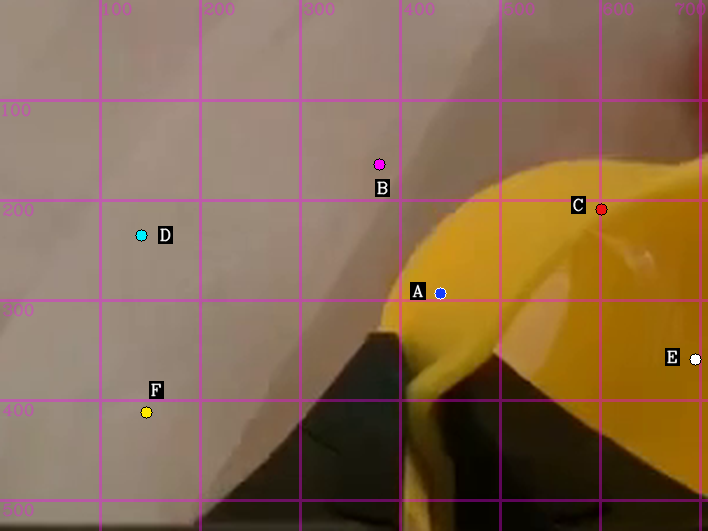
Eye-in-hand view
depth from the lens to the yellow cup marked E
Approximately 13.4 cm.

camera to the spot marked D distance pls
Approximately 14.0 cm.

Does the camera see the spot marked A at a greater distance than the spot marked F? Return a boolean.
False

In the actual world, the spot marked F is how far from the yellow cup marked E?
Approximately 9.8 cm.

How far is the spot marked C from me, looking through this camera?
Approximately 9.3 cm.

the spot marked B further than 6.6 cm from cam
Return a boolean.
True

